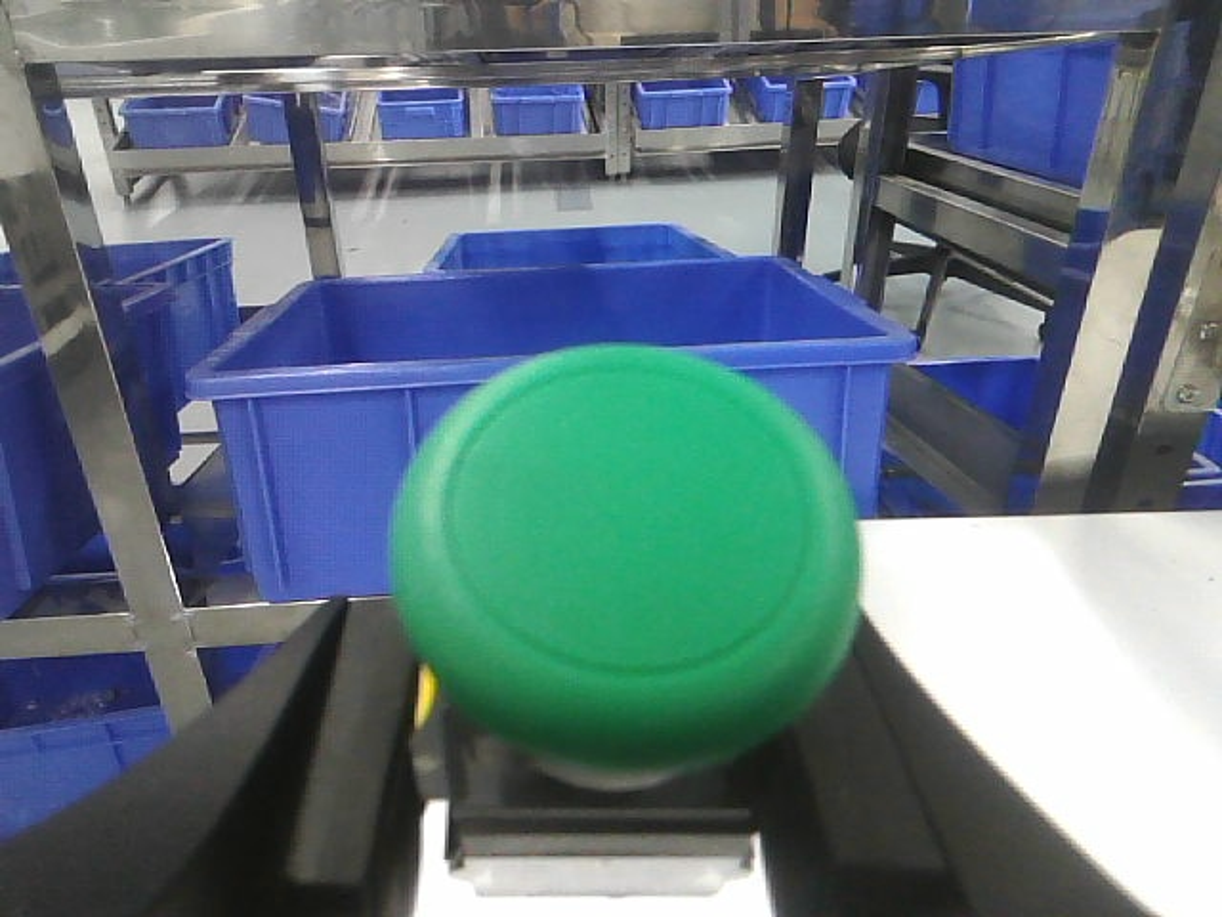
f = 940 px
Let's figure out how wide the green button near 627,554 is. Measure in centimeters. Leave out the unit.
4.0

